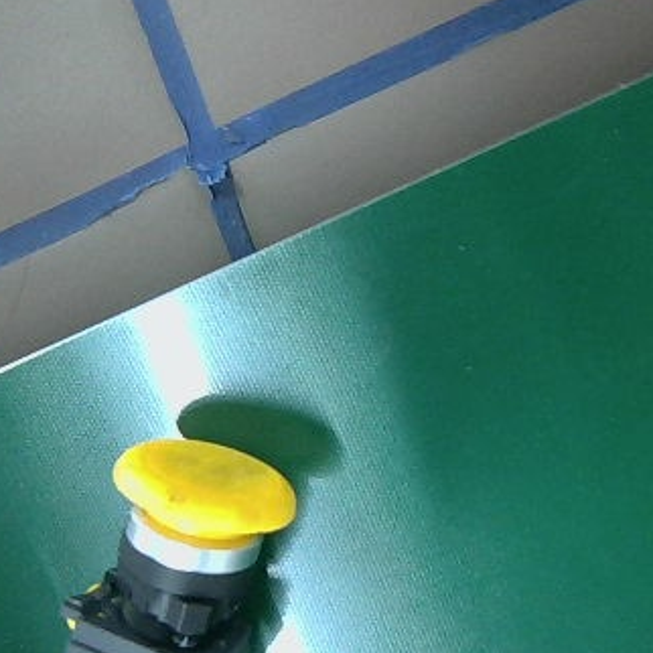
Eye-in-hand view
**Question:** Would a person facing the camera see the yellow-capped button at column 201, row 493 to the right of the green conveyor belt at column 597, row 382?
**Answer:** yes

**Question:** If the green conveyor belt at column 597, row 382 drifted to the left in the image and the yellow-capped button at column 201, row 493 didn't move, would the two get closer horizontally?
**Answer:** yes

**Question:** With y growing downward, would a filter keeping objects whose y is smaller than the y of the yellow-capped button at column 201, row 493 keep the green conveyor belt at column 597, row 382?
**Answer:** yes

